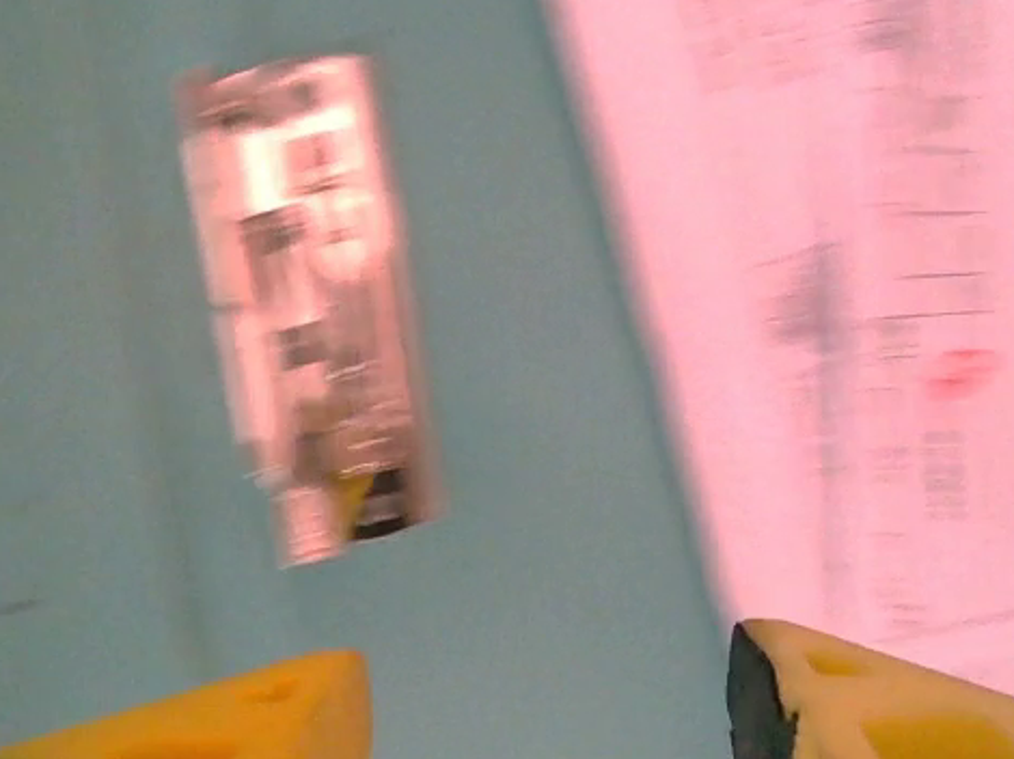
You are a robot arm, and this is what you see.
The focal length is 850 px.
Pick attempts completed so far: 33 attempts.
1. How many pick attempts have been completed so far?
A total of 33 attempts have been completed so far.
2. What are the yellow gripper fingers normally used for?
Grasping and holding objects
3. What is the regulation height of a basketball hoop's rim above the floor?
10 feet (about 3.05 metres)
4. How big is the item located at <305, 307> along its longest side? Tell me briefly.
Roughly 100 mm at its longest.
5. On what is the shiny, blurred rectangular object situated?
On a grey-teal surface
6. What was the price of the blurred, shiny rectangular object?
The price of that object cannot be determined from the photo.
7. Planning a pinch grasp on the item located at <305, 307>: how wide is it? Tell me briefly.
40 mm wide.
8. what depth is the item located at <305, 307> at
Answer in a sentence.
Its depth is about 174 mm.
